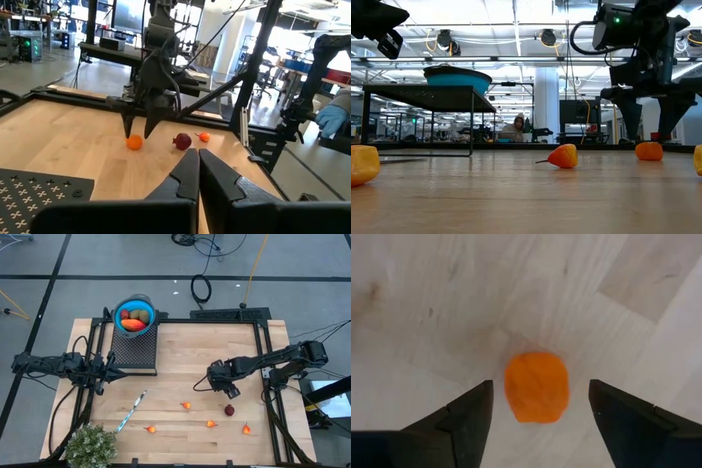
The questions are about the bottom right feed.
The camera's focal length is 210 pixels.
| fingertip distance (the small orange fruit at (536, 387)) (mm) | 4 |
